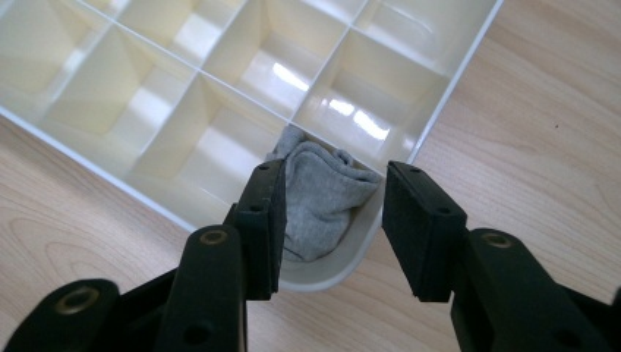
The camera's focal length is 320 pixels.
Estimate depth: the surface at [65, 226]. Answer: About 207 mm.
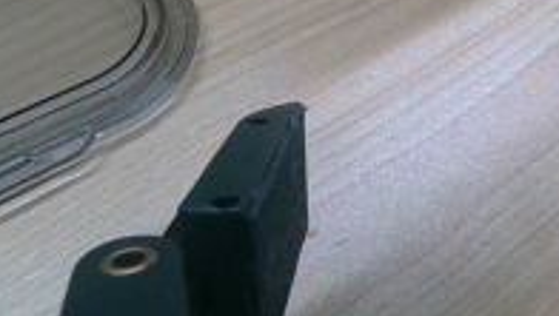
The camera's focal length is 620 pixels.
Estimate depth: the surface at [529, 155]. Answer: About 133 mm.
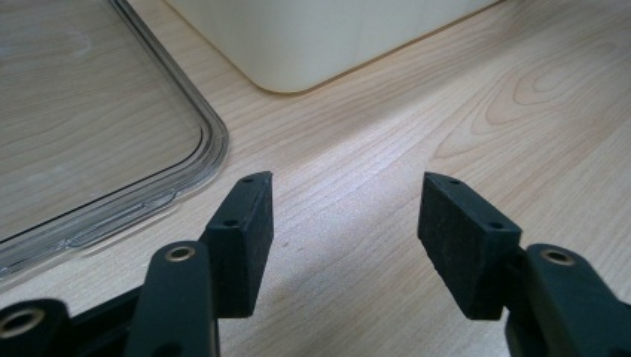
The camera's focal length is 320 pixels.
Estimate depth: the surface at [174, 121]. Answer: About 166 mm.
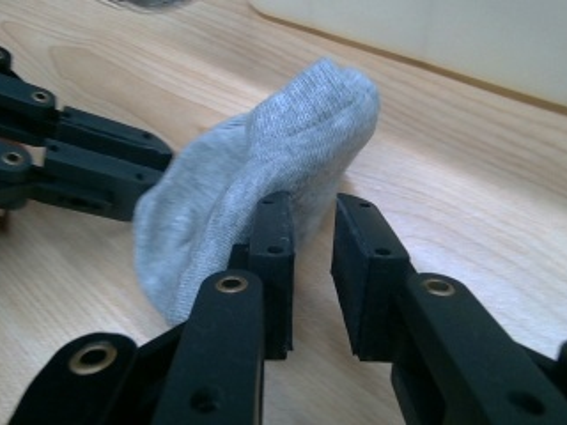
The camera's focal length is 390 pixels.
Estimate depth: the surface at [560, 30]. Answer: About 124 mm.
